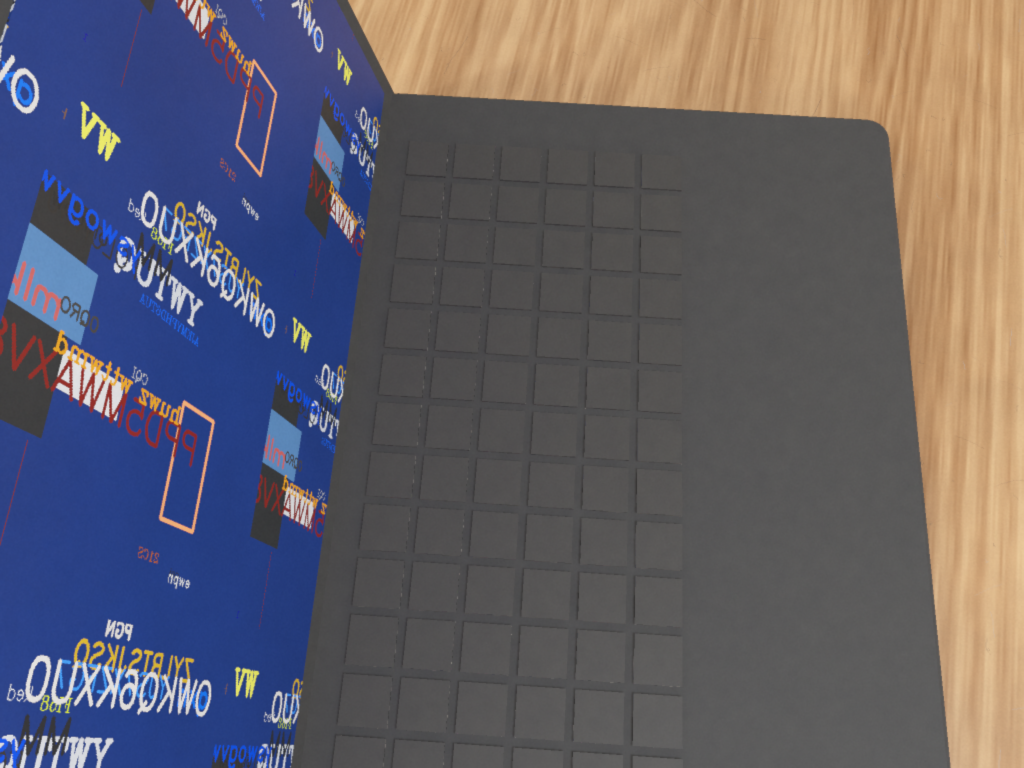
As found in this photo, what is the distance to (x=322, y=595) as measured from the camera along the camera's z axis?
31.4cm

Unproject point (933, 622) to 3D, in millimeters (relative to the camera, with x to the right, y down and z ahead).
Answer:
(142, 80, 313)

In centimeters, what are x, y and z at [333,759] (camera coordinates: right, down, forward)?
(-5.7, 11.9, 29.6)

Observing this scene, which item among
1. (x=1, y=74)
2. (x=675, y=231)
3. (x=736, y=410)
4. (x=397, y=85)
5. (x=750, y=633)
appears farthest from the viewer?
(x=397, y=85)

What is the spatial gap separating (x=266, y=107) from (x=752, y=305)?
0.19 m

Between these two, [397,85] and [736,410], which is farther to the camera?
[397,85]

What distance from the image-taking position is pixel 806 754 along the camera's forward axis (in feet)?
0.98

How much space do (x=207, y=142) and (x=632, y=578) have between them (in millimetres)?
192

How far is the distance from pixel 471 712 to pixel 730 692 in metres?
0.09

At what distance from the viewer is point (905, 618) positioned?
0.31 m

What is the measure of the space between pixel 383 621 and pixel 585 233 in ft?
0.54

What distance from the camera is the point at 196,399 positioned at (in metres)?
0.24

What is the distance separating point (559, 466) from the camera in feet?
1.09

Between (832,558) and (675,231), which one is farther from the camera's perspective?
(675,231)

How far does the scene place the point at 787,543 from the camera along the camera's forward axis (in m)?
0.32

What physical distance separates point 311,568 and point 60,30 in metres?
0.18

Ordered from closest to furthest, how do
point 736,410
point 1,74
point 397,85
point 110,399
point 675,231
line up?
1. point 1,74
2. point 110,399
3. point 736,410
4. point 675,231
5. point 397,85

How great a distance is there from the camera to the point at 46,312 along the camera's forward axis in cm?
18.7

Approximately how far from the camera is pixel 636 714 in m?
0.30

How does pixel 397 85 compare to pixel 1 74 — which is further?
pixel 397 85

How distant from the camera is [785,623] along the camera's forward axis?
1.026 ft

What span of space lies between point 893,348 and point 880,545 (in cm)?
7.6

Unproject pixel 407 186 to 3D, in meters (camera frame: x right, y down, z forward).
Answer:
(-0.042, -0.079, 0.373)
